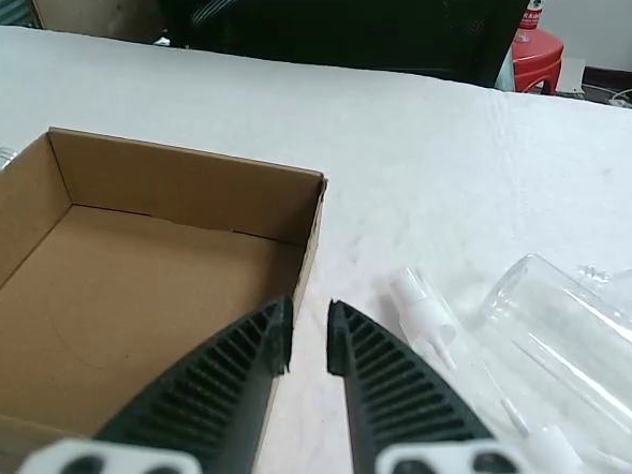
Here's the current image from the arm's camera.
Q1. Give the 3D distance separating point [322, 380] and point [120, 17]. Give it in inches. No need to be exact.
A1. Somewhere around 53 inches.

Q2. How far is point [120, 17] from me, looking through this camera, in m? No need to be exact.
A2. Somewhere near 1.29 meters.

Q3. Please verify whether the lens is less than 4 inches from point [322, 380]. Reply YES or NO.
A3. NO

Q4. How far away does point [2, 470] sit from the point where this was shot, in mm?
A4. The camera is 188 millimeters from point [2, 470].

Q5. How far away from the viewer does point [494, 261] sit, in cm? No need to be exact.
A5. Looks like 29 centimeters.

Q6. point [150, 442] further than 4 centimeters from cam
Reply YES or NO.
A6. YES

